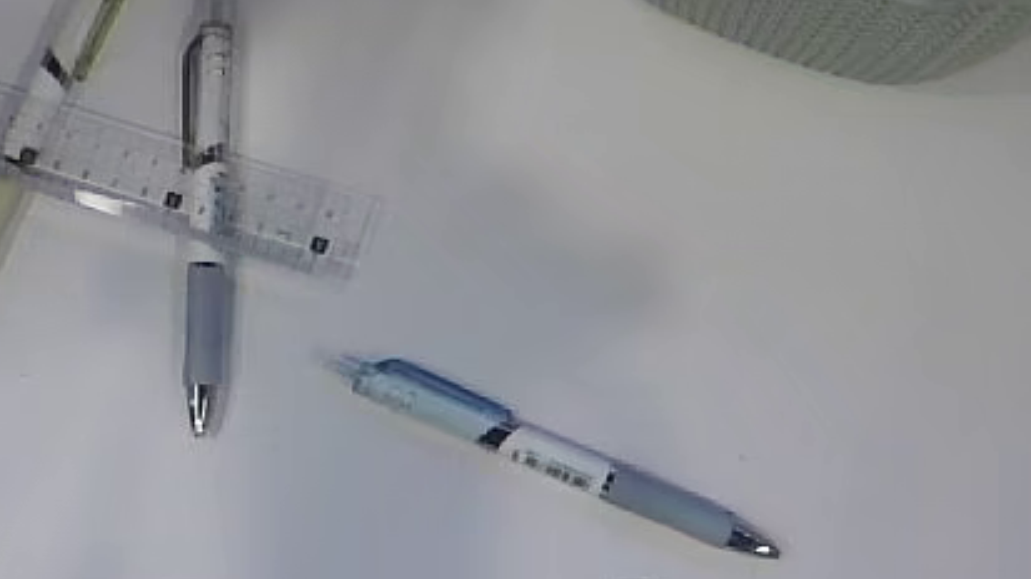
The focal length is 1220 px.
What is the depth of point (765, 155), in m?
0.399
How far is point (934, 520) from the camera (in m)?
0.373
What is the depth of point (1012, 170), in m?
0.394
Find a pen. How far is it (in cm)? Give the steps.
Pixel: (403, 388)
Endpoints: (338, 358), (777, 550)
Size in the image = √((777 − 338)² + (550 − 358)²) = 479 px
Physical size ≈ 14.7 cm
Distance = focal length × physical size ÷ size in the image = 1220 × 14.7 ÷ 479 = 37.4 cm
